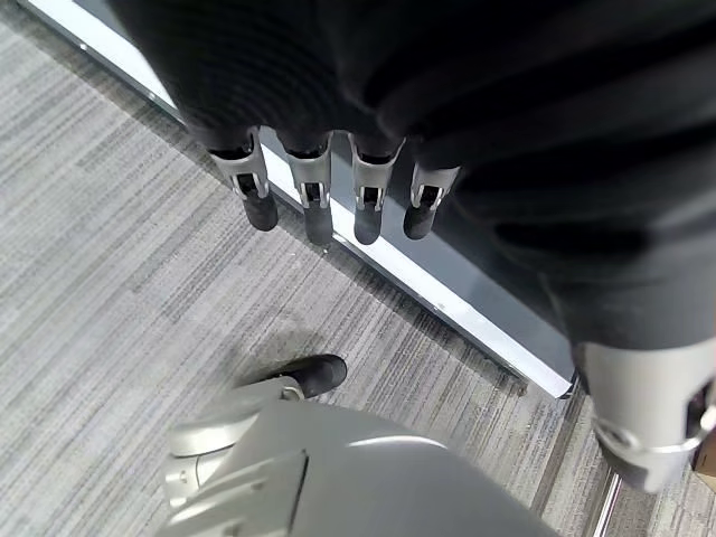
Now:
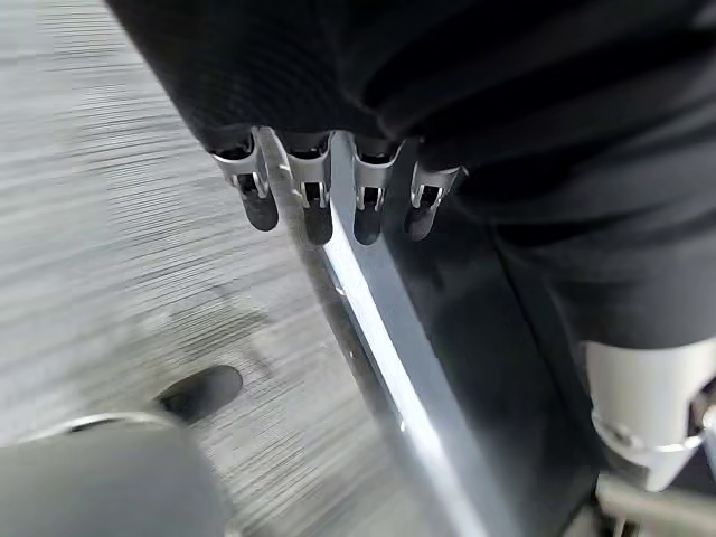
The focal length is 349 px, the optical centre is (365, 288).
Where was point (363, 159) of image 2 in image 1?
on the gripper
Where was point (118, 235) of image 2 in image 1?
[39, 230]
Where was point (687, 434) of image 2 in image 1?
on the gripper
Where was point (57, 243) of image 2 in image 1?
out of view
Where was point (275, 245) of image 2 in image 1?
[199, 184]
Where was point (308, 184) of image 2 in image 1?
on the gripper
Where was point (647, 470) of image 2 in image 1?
on the gripper
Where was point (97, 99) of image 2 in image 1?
out of view
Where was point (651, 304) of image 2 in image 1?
on the gripper
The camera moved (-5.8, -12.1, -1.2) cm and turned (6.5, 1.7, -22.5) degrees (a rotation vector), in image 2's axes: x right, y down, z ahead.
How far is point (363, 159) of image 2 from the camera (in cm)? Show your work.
Match in image 1: it moves with the camera, so can't triangulate
Estimated depth ≈ 13.9 cm
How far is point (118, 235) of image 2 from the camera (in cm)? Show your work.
Match in image 1: (39, 230)
Lens distortion: small
Without the rotation = (39, 230) rotated by (-6.5, -1.7, 22.5) degrees = (70, 147)
Disparity in y = 147 - 235 = -88 px
Pixels from centre = 147 - 288 = -141 px
Depth = (focal length × move down - pixels from centre × move ahead) / disparity = (349 × (-12.1) - (-141) × (-1.2)) / (-88) = (-4222.9 - 169.2) / (-88) = -4392.1 / (-88) = 49.9 cm
